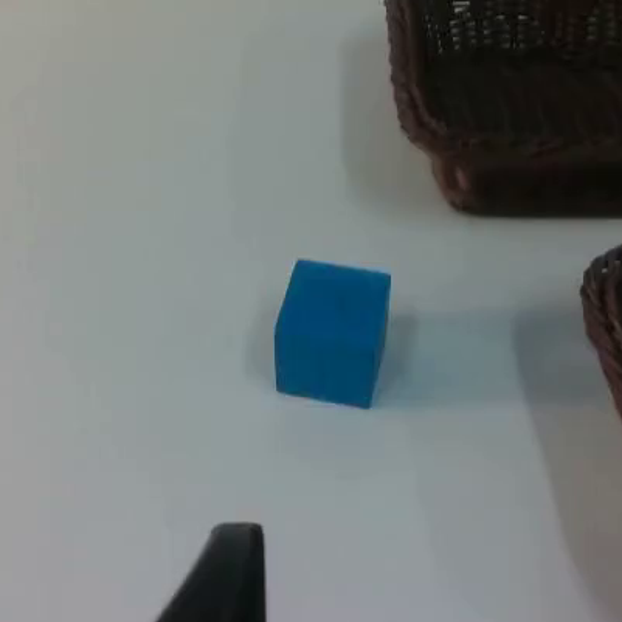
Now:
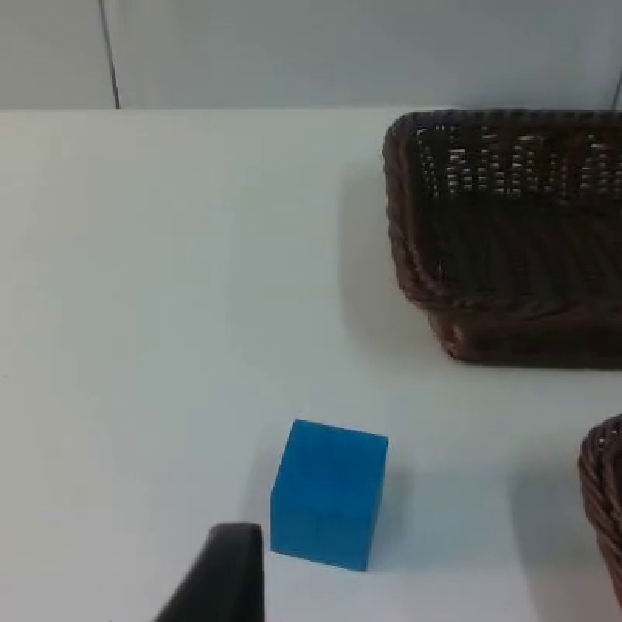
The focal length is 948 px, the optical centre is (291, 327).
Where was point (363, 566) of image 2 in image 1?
[367, 403]
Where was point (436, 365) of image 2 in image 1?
[441, 218]
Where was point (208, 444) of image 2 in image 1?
[213, 295]
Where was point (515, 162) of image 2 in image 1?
[521, 14]
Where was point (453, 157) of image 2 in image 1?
[457, 10]
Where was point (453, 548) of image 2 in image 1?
[457, 385]
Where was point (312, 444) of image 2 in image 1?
[314, 282]
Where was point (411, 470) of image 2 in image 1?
[416, 315]
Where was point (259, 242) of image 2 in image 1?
[260, 105]
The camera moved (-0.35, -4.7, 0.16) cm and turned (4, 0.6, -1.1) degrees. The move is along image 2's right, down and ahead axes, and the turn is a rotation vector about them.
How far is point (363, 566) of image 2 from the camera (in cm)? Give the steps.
Match in image 1: (367, 403)
Lens distortion: small
Corrected for the turn = (367, 403) rotated by (-4, -0.6, 1.1) degrees = (355, 471)
Disparity in y = 471 - 566 = -95 px
Pixels from centre = 471 - 327 = 144 px
Depth = (focal length × move down - pixels from centre × move ahead) / disparity = (948 × (-4.7) - 144 × 0.16) / (-95) = (-4455.6 - 23.04) / (-95) = -4478.64 / (-95) = 47.1 cm
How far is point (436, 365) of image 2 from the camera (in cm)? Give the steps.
Match in image 1: (441, 218)
Lens distortion: small
Corrected for the turn = (441, 218) rotated by (-4, -0.6, 1.1) degrees = (431, 288)
Disparity in y = 288 - 365 = -77 px
Pixels from centre = 288 - 327 = -39 px
Depth = (focal length × move down - pixels from centre × move ahead) / disparity = (948 × (-4.7) - (-39) × 0.16) / (-77) = (-4455.6 - (-6.24)) / (-77) = -4449.36 / (-77) = 57.8 cm
